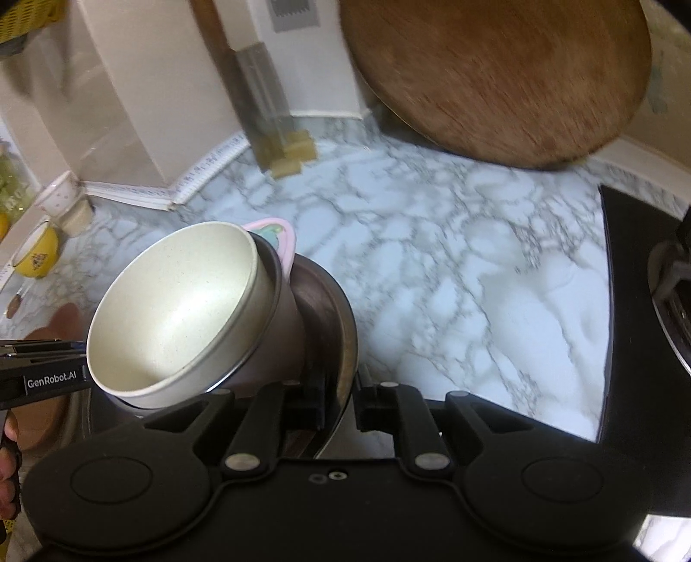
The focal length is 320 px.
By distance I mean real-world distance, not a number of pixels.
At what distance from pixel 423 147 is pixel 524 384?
35.7 cm

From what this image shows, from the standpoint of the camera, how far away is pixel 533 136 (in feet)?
1.023

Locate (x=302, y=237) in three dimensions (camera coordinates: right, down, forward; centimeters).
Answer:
(-4.0, -6.1, 35.2)

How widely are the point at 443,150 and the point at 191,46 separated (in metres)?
0.376

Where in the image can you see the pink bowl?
(277, 234)

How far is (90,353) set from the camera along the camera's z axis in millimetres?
117

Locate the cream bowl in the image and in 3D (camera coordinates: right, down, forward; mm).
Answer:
[182,307], at (-89, 8, 167)

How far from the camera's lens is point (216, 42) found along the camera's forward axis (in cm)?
29.0

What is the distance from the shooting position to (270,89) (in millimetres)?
396

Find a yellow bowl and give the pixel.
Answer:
(39, 255)

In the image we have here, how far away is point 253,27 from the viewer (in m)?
0.341

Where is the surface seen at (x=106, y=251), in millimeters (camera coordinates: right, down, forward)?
(-393, -70, 438)

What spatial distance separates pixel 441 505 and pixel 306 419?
56mm

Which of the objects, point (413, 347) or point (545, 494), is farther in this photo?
point (413, 347)

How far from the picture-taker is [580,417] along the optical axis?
18.1 cm

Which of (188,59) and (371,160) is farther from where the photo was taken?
(371,160)

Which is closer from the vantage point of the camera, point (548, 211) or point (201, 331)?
point (201, 331)

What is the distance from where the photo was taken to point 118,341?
140 millimetres

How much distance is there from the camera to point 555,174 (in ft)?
1.147

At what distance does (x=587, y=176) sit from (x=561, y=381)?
0.334m
